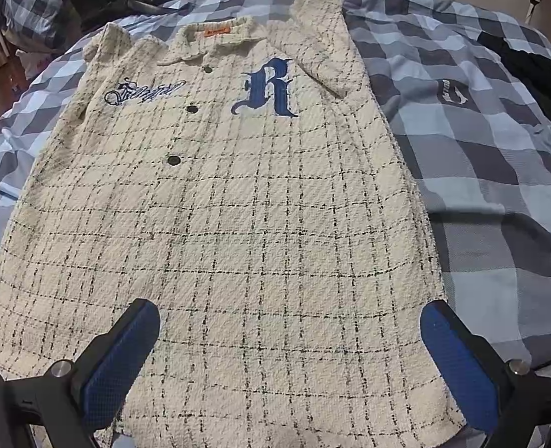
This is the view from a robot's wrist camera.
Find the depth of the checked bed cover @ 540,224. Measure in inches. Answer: 10.4
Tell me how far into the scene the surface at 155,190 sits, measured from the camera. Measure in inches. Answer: 12.1
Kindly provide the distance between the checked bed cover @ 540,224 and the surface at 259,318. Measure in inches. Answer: 13.2
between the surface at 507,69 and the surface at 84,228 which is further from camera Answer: surface at 507,69
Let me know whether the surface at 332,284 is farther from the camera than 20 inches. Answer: No.
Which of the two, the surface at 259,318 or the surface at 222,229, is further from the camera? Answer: surface at 222,229
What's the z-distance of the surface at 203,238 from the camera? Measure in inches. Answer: 11.1
